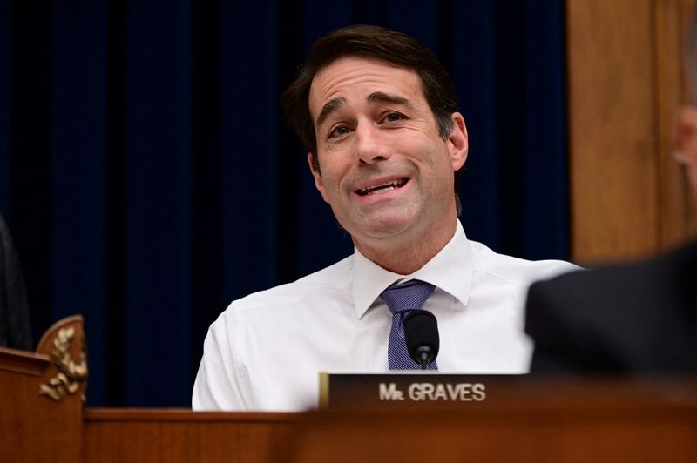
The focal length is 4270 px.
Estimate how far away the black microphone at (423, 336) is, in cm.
445.1
